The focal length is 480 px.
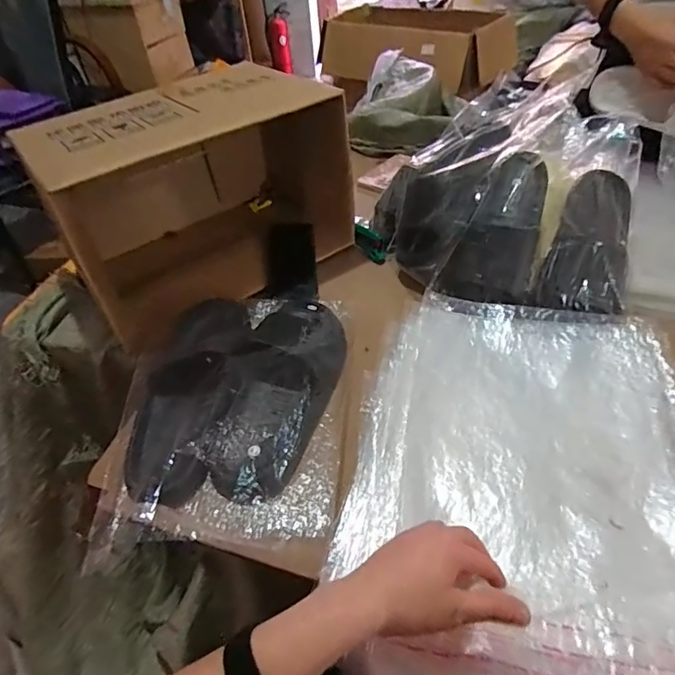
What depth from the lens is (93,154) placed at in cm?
58.2

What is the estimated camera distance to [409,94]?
1153 millimetres

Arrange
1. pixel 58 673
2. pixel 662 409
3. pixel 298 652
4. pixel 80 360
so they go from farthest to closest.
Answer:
1. pixel 58 673
2. pixel 80 360
3. pixel 662 409
4. pixel 298 652

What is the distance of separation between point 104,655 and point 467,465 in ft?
2.475

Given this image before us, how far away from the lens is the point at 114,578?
0.853 meters

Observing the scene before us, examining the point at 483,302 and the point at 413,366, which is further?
the point at 483,302

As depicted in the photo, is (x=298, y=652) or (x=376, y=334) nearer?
(x=298, y=652)

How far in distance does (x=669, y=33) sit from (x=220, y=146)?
82.1 cm

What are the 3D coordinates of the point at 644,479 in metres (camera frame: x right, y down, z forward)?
(0.319, 0.148, 0.489)

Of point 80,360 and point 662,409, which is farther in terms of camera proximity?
point 80,360

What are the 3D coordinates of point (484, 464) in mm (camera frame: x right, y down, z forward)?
(159, 137, 511)

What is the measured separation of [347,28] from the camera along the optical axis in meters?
2.116

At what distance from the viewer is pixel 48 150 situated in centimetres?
60.4

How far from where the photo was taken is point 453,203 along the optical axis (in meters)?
0.688

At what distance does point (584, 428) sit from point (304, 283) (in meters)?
0.436

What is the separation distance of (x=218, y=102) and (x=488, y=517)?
2.110 feet

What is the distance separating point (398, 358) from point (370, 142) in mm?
708

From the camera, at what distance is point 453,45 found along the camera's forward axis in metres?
2.017

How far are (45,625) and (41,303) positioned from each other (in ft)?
1.802

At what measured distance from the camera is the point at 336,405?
0.589m

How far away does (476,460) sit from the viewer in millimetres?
514

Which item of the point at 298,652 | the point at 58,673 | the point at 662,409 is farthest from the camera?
the point at 58,673

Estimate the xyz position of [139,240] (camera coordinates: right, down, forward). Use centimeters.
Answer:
(-35.4, -17.4, 85.9)
